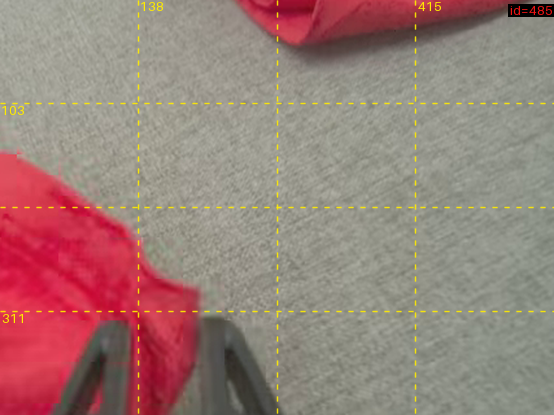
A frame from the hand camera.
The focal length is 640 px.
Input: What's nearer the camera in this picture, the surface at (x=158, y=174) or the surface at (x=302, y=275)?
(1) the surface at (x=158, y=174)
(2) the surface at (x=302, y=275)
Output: 2
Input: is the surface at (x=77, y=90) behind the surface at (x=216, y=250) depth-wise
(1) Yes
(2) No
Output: 1
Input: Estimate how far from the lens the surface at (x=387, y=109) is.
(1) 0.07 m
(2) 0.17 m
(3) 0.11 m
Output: 2
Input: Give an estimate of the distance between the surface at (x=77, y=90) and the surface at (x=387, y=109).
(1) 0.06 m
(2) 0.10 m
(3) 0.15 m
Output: 2
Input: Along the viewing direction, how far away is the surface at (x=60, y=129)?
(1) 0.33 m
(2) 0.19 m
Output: 2
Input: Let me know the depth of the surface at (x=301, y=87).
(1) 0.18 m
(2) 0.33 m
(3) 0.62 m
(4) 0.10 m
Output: 1
